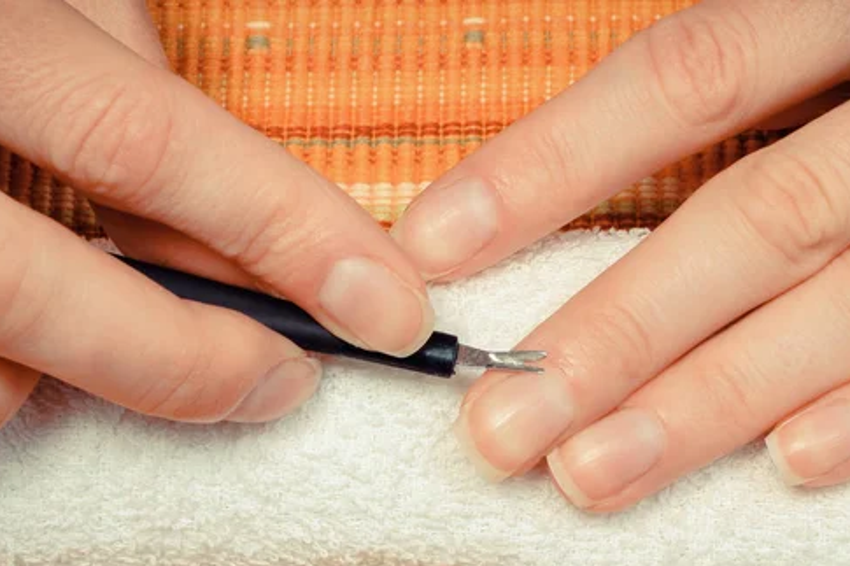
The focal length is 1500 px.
Input: is the spot at <740, 62> nearer to camera compared to the spot at <170, 14>
Output: Yes
Input: How far away from the viewer does the cuticle trimmer near <323, 339> sit?
Output: Around 8.0 in
Input: What distance separates the spot at <735, 461> from the camera?
Output: Around 8.4 in
Input: How far does the cuticle trimmer near <323, 339> sit from the spot at <170, 14>?
Output: Around 3.3 in
Input: Please compute the straight-line distance between the spot at <735, 461> and the spot at <661, 149>.
Output: Around 1.9 in
Input: distance camera the spot at <661, 149>
Output: Around 8.8 in
